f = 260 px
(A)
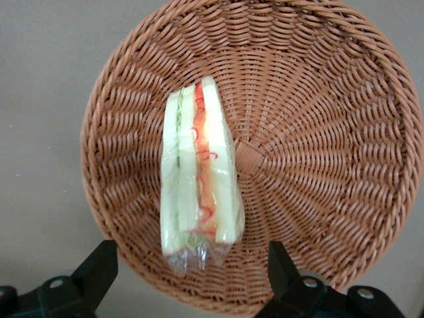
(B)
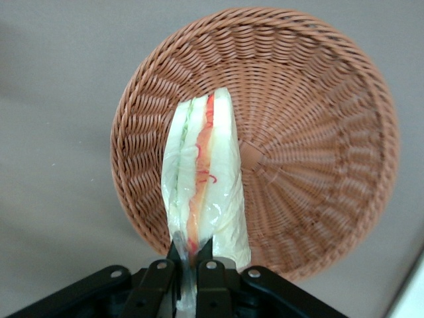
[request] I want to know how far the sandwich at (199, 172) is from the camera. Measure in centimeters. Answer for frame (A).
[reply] 17.1
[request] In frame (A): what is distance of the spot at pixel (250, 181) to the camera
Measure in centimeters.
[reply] 26.3
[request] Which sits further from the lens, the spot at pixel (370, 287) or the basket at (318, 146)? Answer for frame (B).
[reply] spot at pixel (370, 287)
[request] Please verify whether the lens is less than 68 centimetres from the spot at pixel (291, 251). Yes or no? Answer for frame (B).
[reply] Yes
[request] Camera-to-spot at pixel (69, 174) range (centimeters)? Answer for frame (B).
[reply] 33.1
